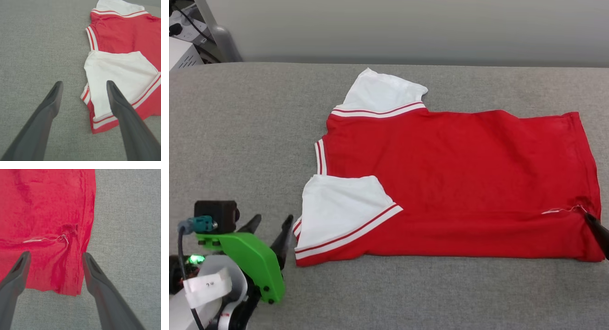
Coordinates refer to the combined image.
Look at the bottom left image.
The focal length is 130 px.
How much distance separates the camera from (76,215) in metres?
0.18

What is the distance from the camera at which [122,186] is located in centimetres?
21.1

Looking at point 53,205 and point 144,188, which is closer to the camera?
point 53,205

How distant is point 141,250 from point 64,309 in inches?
5.04

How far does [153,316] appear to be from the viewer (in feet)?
0.60

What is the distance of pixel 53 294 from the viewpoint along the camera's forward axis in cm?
17.2

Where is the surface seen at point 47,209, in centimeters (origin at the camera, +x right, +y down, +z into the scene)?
(-4.7, -5.8, 18.0)

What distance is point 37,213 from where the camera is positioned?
0.583 ft

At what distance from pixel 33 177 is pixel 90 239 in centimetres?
13.1

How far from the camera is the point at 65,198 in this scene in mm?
188

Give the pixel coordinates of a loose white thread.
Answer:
(36,240)

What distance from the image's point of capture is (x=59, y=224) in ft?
0.59

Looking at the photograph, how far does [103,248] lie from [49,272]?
0.08m

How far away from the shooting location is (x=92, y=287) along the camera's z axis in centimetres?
9.0

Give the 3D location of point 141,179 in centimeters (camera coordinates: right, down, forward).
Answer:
(9.3, -10.8, 21.8)

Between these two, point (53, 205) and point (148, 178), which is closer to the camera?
point (53, 205)

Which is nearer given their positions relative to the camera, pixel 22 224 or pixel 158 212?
pixel 22 224

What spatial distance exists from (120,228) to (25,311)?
0.17m
